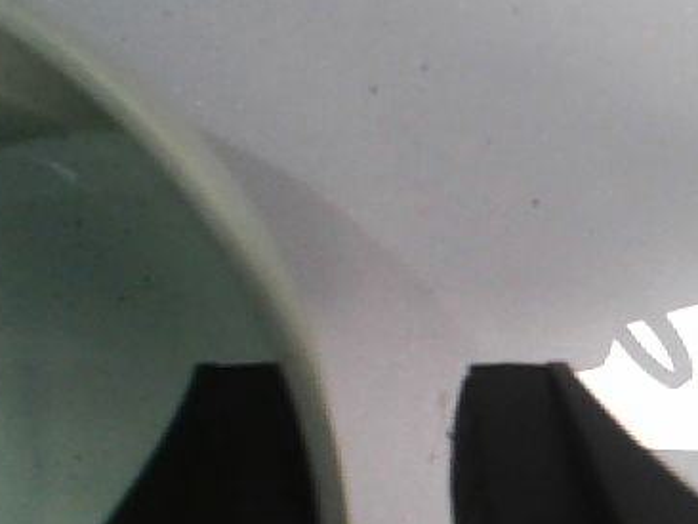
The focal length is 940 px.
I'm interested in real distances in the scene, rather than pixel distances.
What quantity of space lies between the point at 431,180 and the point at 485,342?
0.029 metres

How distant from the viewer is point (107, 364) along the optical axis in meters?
0.163

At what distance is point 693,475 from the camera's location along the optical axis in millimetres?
160

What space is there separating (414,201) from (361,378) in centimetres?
3.2

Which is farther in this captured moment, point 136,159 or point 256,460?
point 136,159

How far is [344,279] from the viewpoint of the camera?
157mm

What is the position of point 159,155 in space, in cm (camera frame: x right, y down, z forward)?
(-3.1, -1.7, 15.3)

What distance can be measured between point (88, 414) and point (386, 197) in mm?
64

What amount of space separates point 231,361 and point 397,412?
0.030 metres

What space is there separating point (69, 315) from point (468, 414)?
0.083 m

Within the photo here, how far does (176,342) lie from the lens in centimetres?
16.1

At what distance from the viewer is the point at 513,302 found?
0.156m

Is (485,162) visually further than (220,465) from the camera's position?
Yes

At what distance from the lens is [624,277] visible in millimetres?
153

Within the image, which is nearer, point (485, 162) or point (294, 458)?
point (294, 458)

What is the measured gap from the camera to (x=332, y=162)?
5.99 inches

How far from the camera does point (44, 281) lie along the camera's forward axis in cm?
16.0

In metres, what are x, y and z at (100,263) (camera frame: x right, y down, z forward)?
(-0.042, 0.000, 0.158)

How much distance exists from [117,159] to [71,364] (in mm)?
37

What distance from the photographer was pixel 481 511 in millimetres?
91

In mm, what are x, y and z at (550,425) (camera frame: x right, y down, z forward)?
(21, 17, 101)
